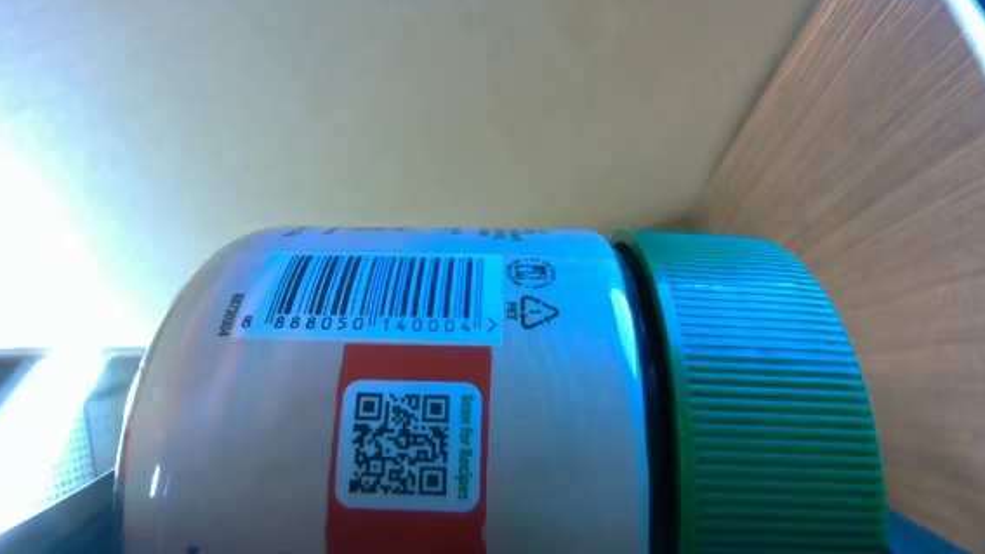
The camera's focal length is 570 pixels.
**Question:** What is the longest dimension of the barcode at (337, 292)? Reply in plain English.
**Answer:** It comes to about 2.9 centimetres.

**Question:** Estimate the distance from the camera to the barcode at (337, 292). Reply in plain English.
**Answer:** 7.0 centimetres, roughly.

